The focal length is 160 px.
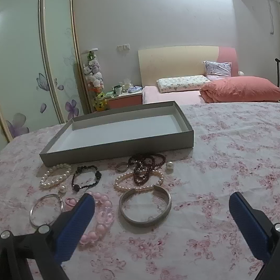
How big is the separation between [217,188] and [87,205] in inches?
6.86

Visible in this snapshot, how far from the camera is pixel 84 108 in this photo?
7.555 feet

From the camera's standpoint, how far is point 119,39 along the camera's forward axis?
2.007 m

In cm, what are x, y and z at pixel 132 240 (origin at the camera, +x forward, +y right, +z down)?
(15.5, -1.1, 11.1)

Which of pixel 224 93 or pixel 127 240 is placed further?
pixel 224 93

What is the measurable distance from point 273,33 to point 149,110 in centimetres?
317.8

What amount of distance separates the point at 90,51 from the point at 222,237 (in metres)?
2.417

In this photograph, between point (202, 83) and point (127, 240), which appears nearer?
point (127, 240)

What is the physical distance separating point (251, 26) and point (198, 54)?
3.942ft

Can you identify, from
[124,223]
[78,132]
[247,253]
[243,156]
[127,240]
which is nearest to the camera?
[247,253]

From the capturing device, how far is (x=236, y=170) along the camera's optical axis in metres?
0.215

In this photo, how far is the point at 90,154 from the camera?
0.301m

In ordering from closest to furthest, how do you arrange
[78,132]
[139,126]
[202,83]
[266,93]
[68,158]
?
1. [68,158]
2. [139,126]
3. [78,132]
4. [266,93]
5. [202,83]

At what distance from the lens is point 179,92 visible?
1.782 m

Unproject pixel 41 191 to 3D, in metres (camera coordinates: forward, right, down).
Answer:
(0.253, -0.189, 0.091)

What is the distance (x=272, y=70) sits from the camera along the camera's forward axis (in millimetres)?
1974

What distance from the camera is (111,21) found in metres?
1.868

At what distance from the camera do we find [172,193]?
208mm

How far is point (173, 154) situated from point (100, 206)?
0.512 ft

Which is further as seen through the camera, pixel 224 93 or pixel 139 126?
pixel 224 93

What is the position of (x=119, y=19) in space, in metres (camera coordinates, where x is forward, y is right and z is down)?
(1.857, -0.371, -1.740)

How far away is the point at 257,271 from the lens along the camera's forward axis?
8.4cm

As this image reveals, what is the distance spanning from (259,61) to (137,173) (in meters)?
2.978
